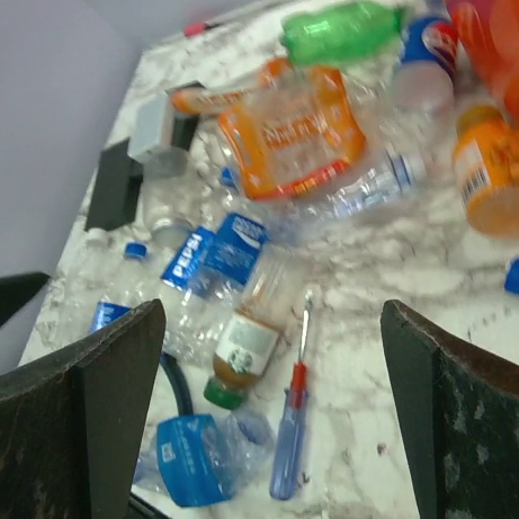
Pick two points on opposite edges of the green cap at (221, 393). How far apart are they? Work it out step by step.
True span ≈ 3.9 cm
Opposite edges: (206, 386), (241, 404)
Span in the image = sqrt((241 - 206)^2 + (404 - 386)^2) = 39 px
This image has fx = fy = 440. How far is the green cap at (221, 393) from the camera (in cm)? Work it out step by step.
Depth = focal length * true span / span in the image = 440 * 3.9 / 39 = 44.0 cm
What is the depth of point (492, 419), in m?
0.068
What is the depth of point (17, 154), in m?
0.766
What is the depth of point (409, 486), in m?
0.349
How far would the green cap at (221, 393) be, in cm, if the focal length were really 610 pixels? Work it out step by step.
Depth = focal length * true span / span in the image = 610 * 3.9 / 39 = 61.0 cm
